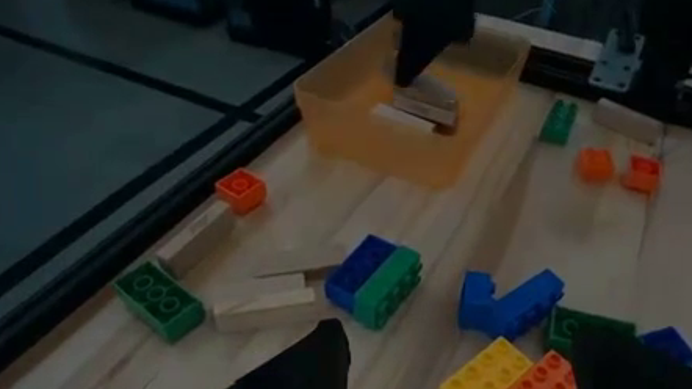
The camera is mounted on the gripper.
Query: What's the hand-relative offset to the yellow brick at [489, 374] (inches)? Tell me briefly.
Result: It's 1in right, 5in down and 8in forward.
Query: From the tips of the fingers, how far is it to the small block at [241, 192] (inches)? Tell me briefly.
Result: It's 16in.
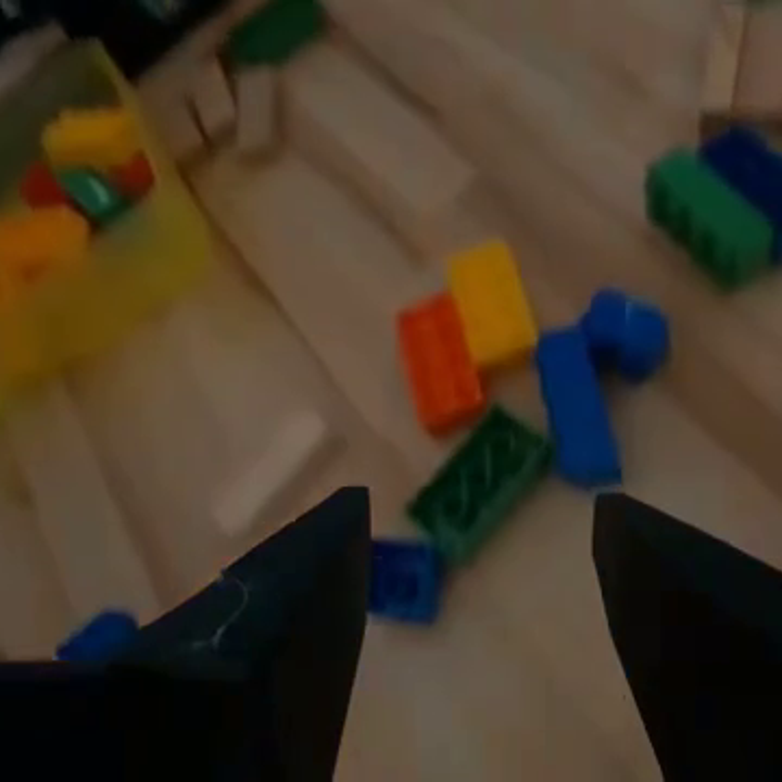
Query: From the tips of the fingers, how far is it to the green brick at [492, 470] (inches)? Tell me briefly.
Result: It's 8in.
